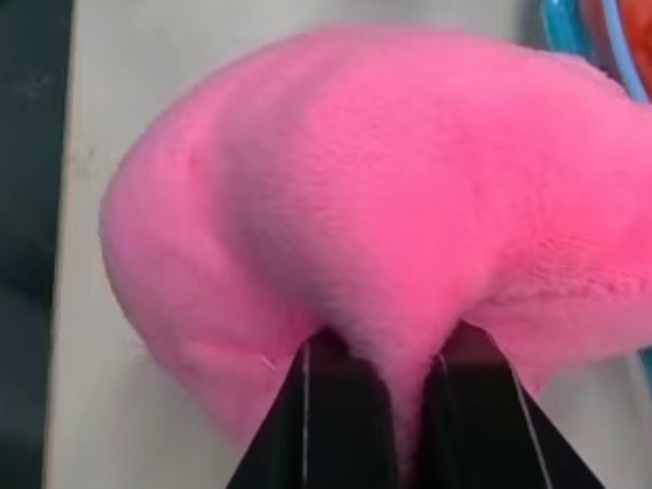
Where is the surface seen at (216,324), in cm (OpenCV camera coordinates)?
(-1.3, 1.0, 10.0)

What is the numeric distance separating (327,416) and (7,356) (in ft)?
1.195

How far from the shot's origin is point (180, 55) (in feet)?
0.960

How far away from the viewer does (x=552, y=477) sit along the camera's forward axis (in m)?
0.066

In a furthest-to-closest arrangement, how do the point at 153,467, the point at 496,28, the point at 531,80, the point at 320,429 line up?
1. the point at 496,28
2. the point at 153,467
3. the point at 531,80
4. the point at 320,429

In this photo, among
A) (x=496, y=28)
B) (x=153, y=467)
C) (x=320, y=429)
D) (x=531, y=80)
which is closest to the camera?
(x=320, y=429)

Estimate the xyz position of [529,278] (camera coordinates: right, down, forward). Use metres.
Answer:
(0.022, 0.004, 0.089)

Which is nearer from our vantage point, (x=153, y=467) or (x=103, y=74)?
(x=153, y=467)

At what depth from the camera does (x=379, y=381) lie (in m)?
0.073

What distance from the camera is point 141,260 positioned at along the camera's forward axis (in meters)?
0.101

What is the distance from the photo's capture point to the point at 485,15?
28.5 centimetres

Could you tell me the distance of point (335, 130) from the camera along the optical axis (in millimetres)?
84

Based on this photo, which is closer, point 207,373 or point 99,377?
point 207,373

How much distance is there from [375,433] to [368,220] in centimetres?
2.1

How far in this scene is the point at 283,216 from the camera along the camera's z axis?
3.30 inches

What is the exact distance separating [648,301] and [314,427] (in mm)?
44

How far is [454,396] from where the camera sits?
7.1 centimetres

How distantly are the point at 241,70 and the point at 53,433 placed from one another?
14.3 cm

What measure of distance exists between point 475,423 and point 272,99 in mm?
44

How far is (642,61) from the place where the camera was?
0.236 metres

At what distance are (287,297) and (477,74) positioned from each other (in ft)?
0.107

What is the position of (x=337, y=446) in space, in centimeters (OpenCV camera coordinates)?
(0.1, 1.6, 6.7)

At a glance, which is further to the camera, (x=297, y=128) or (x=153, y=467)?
(x=153, y=467)
